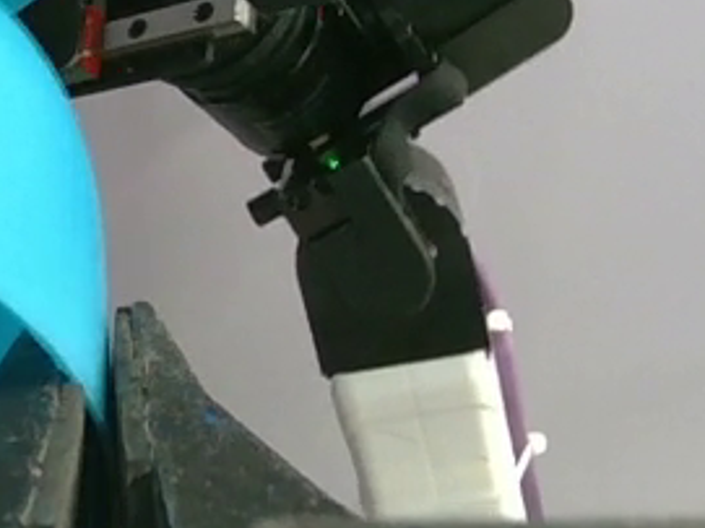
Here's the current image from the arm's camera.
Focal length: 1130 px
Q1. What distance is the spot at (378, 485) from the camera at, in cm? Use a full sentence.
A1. In this image, the depth of the spot at (378, 485) is roughly 41.1 cm.

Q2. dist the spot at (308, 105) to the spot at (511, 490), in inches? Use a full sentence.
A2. In the real scene, the spot at (308, 105) and the spot at (511, 490) are separated by 6.0 in, point to point.

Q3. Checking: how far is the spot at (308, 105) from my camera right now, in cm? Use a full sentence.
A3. The spot at (308, 105) sits 36.9 cm from the camera.

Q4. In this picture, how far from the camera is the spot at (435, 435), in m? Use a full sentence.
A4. The spot at (435, 435) appears at a camera distance of 0.402 m.

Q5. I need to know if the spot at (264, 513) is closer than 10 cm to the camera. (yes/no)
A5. yes

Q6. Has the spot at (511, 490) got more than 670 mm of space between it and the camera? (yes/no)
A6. no

